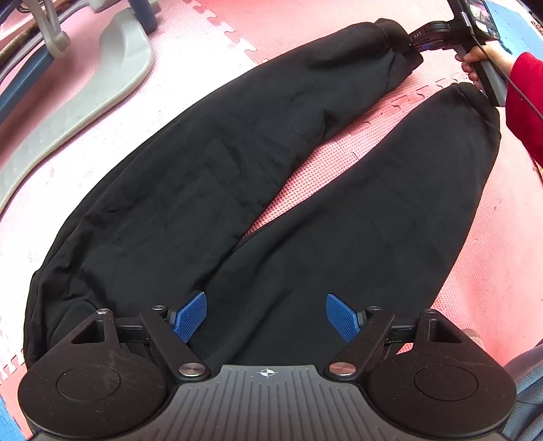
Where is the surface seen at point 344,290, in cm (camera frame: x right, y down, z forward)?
(8.6, 6.1, 28.3)

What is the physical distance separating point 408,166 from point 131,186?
1.164ft

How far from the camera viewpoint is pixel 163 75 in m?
0.310

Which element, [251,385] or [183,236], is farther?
[183,236]

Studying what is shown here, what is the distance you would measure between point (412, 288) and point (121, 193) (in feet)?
1.204

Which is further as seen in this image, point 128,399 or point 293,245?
point 293,245

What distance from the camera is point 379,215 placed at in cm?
29.9

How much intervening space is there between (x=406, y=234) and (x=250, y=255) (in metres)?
0.195

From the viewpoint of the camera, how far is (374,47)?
0.290 m

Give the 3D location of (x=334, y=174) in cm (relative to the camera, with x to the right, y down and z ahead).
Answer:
(8.3, -8.0, 31.7)

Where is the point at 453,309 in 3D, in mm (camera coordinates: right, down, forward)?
(275, 109, 302)

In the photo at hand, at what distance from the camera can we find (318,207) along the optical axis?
0.301m

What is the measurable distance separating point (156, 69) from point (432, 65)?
0.493 metres

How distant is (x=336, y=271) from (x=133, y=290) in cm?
22.7

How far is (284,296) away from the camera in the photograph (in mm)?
278

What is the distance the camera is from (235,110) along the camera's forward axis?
0.926 ft

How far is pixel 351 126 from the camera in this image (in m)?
0.330

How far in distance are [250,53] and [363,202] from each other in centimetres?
27.3

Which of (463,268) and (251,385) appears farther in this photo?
(463,268)

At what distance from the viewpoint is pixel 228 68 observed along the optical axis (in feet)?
1.016

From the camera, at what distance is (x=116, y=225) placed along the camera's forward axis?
0.264 metres
